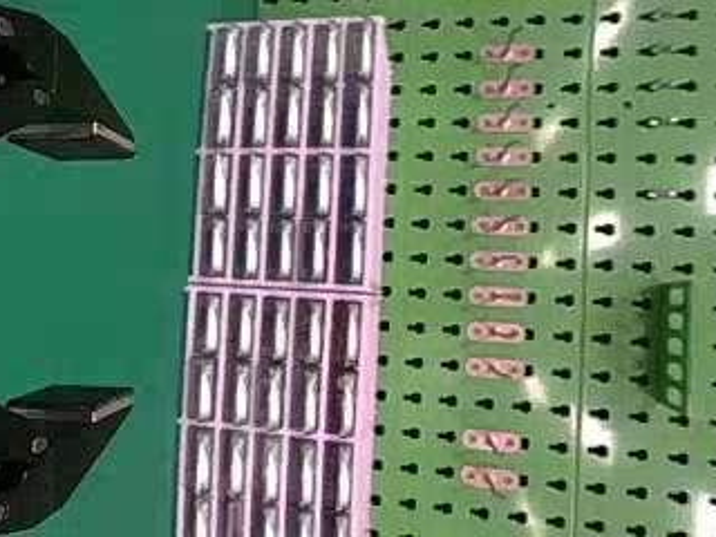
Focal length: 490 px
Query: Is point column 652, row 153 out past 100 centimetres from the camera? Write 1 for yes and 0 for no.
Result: 0
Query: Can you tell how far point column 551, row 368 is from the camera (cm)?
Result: Around 66.5 centimetres.
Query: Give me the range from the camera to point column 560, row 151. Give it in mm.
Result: The depth is 683 millimetres.
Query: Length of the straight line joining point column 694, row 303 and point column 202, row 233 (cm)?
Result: Straight line: 59.6 centimetres.
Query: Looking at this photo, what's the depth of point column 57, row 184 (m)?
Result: Looks like 0.370 metres.
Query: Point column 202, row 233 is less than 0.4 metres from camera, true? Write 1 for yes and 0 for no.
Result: 0
